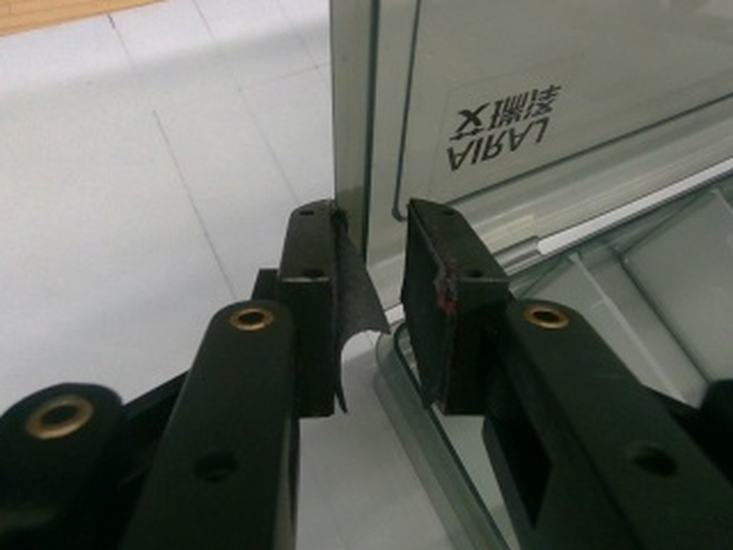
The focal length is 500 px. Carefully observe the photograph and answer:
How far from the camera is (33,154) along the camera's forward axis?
15.3cm

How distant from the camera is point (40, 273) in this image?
139 mm

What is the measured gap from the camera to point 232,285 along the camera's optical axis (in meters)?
0.146

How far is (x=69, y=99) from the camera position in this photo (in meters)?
0.163

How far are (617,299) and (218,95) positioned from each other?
0.151 meters

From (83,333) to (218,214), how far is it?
2.04 inches

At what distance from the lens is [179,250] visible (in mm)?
148

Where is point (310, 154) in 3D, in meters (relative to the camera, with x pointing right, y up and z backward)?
(-0.019, 0.041, -0.168)

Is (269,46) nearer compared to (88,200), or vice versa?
(88,200)

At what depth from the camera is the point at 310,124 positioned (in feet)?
0.569

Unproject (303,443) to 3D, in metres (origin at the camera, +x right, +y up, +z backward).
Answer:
(-0.017, -0.045, -0.131)

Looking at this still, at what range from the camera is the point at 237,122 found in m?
0.169

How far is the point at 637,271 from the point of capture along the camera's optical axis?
6.41 inches

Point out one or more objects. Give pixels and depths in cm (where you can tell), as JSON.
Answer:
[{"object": "box", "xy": [731, 255], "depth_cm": 13.4}, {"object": "lid", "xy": [550, 69]}]

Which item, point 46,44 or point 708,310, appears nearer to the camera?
point 708,310

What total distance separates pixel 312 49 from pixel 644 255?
137mm

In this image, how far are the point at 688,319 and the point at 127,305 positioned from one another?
16.5 cm
